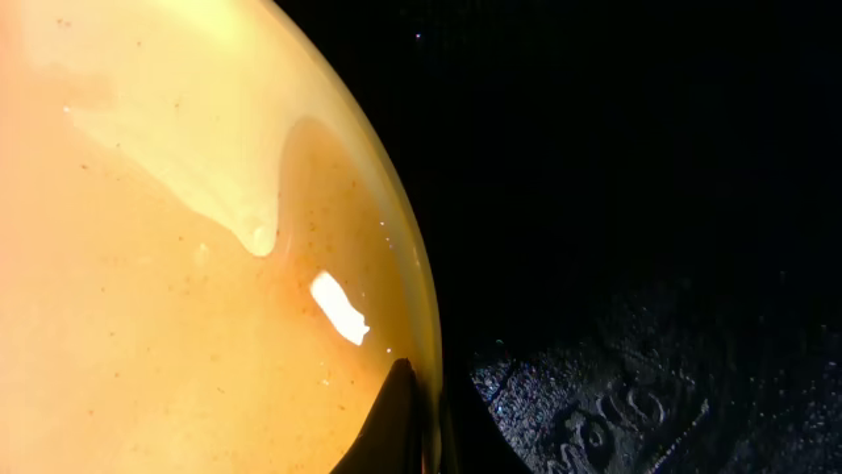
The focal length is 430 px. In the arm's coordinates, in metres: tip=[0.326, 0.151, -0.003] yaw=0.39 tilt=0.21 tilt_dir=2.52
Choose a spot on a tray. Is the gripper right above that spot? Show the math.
Tray: pixel (632, 198)
Going straight down, the gripper lands at: (418, 379)
Error right in the picture ≈ 0.043 m
Error up in the picture ≈ 0.043 m
Picture right, in the arm's axes = (cos(yaw), sin(yaw)) = (cos(0.39), sin(0.39)) = (0.925, 0.380)
Picture up, in the arm's axes = (-sin(yaw), cos(yaw)) = (-0.380, 0.925)
Move = error right × picture right + error up × picture up = 0.043 × (0.925, 0.380) + 0.043 × (-0.380, 0.925) = (0.023, 0.056) m
Target = tip + move = (0.326, 0.151) + (0.023, 0.056) = (0.349, 0.207) m
Length of the move = √(0.023² + 0.056²) = 0.061 m
Lined up (within 0.02 m)? 0.061 ≥ 0.02, so no
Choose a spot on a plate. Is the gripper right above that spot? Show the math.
Plate: pixel (159, 265)
Going straight down, the gripper lands at: (418, 379)
Error right in the picture ≈ -0.062 m
Error up in the picture ≈ 0.025 m
Picture right, in the arm's axes = (cos(yaw), sin(yaw)) = (cos(0.39), sin(0.39)) = (0.925, 0.380)
Picture up, in the arm's axes = (-sin(yaw), cos(yaw)) = (-0.380, 0.925)
Move = error right × picture right + error up × picture up = -0.062 × (0.925, 0.380) + 0.025 × (-0.380, 0.925) = (-0.067, 0.000) m
Target = tip + move = (0.326, 0.151) + (-0.067, 0.000) = (0.259, 0.151) m
Length of the move = √((-0.067)² + 0.000²) = 0.067 m
Lined up (within 0.02 m)? 0.067 ≥ 0.02, so no
